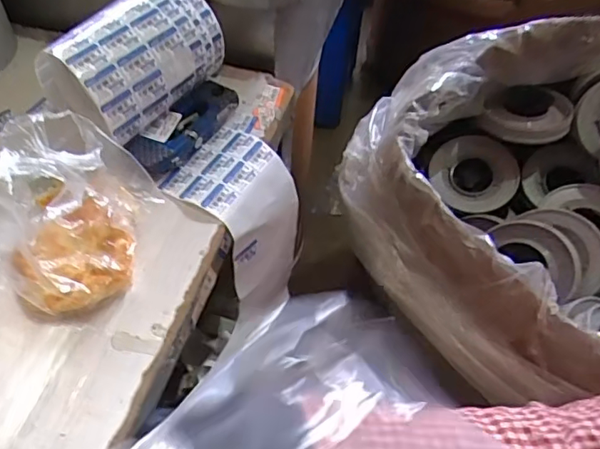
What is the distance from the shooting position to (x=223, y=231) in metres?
0.486

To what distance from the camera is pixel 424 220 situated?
65.4 centimetres

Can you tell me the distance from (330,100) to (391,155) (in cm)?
100.0

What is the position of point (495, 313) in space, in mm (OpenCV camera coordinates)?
(198, 91, 619)

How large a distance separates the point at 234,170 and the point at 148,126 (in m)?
0.092

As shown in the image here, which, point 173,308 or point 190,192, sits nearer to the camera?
point 173,308

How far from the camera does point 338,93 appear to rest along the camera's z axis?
1.680m

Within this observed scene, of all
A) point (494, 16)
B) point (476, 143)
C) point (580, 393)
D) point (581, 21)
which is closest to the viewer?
point (580, 393)

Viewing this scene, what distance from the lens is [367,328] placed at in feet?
1.051

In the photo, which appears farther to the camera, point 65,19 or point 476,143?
point 476,143

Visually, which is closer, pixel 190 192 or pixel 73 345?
pixel 73 345

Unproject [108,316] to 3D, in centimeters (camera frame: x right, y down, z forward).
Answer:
(-14.9, 7.2, 42.0)

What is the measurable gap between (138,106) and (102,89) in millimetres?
37

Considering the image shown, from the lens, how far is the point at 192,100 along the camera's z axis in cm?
54.3

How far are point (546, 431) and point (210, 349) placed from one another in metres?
0.685

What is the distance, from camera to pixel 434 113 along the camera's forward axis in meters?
0.760

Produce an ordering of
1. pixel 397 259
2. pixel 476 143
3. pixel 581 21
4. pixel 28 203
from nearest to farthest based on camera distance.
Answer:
pixel 28 203
pixel 397 259
pixel 581 21
pixel 476 143

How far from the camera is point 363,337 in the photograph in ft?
1.040

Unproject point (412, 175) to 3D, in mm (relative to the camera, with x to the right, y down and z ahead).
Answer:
(127, -58, 677)

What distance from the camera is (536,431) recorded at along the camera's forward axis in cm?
41.1

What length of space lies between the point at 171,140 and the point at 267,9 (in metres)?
0.170

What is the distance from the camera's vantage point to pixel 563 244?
31.88 inches

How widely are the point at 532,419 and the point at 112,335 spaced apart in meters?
0.308
